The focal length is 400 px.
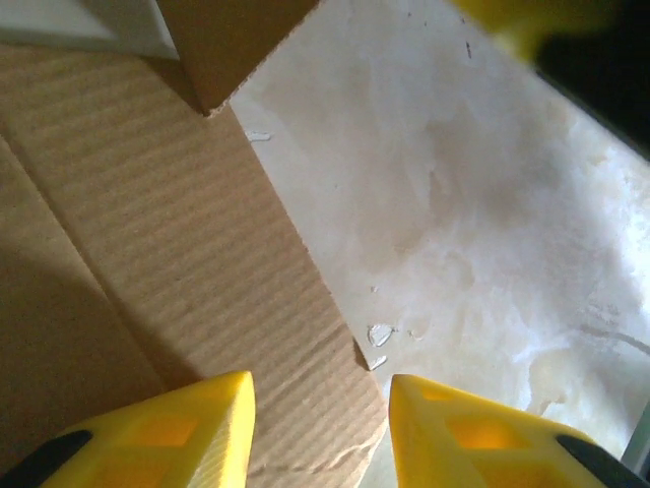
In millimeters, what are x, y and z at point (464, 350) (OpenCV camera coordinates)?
(53, 38, 146)

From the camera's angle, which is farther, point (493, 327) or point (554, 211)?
point (554, 211)

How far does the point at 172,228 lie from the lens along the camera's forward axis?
93mm

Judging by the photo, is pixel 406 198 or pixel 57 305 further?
pixel 406 198

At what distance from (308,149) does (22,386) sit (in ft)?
0.285

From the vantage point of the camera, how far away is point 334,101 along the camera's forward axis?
0.123 metres

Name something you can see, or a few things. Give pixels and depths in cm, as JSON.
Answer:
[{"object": "flat corrugated panel", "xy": [153, 233], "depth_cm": 9.1}]

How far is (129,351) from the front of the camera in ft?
0.284

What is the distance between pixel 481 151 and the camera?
16.1 cm

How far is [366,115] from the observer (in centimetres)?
12.9

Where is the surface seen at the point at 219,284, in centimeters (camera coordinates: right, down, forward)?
(-2.4, 0.9, 9.9)

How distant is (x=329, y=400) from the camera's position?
113mm

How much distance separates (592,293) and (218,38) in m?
0.211

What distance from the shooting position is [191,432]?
66 millimetres

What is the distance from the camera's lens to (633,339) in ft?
0.734

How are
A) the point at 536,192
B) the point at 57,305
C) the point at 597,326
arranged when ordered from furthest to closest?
the point at 597,326 → the point at 536,192 → the point at 57,305

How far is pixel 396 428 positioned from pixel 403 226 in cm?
6.7

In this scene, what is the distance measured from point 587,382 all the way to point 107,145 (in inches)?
8.82
